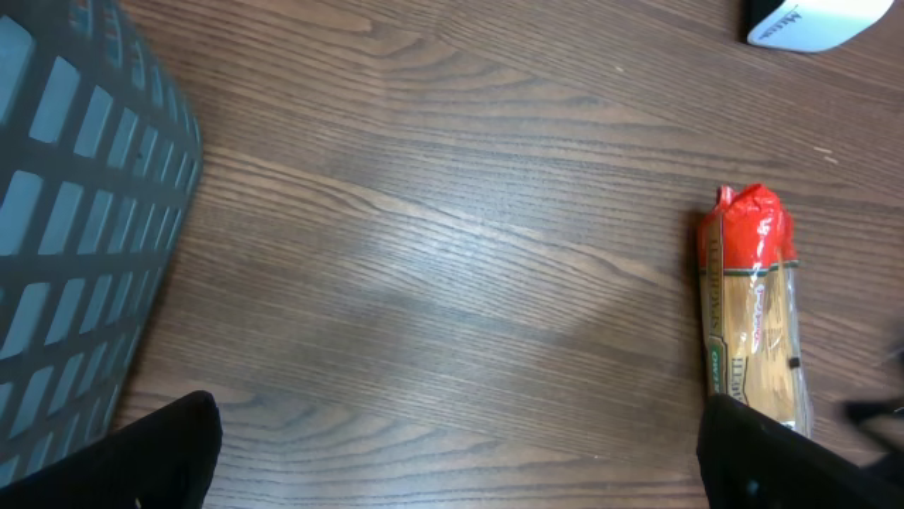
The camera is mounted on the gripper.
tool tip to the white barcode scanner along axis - 13.5in
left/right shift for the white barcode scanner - 11.0in to the right
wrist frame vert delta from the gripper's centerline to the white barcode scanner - 3.1in up
